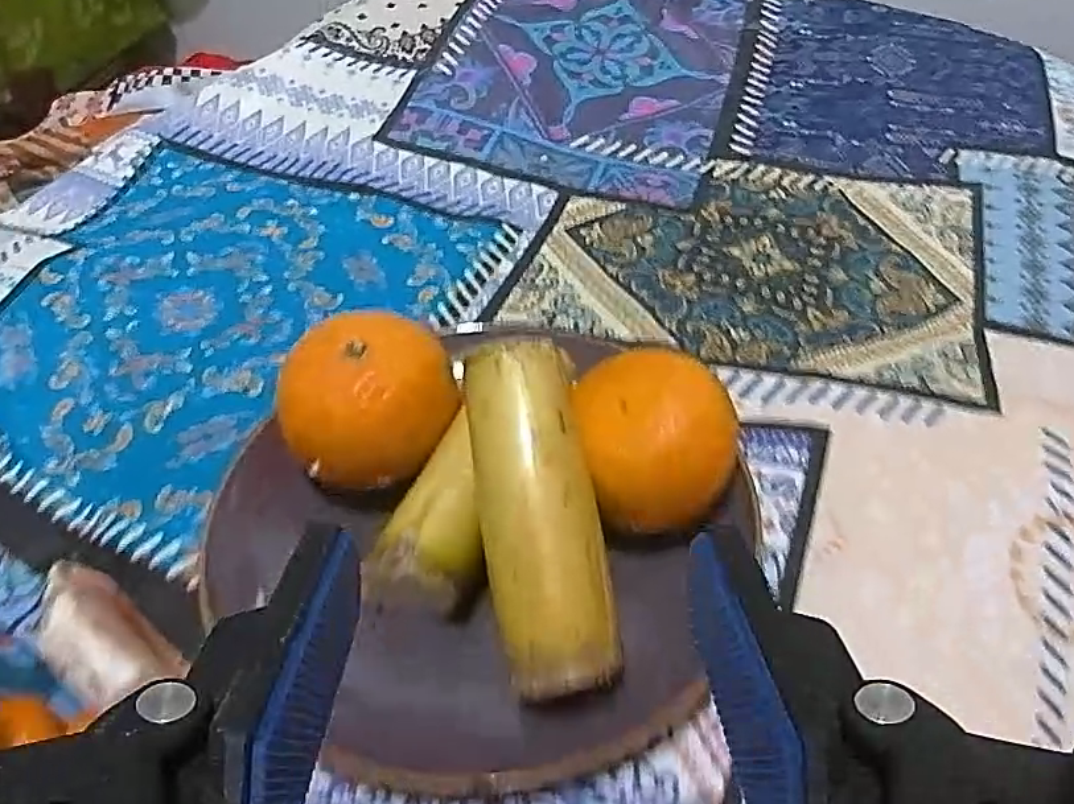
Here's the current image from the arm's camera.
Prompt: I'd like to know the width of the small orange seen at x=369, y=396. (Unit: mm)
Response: 64 mm

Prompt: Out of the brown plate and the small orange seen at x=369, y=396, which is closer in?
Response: the brown plate

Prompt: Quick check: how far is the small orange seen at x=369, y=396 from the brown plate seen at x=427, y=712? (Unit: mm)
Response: 108 mm

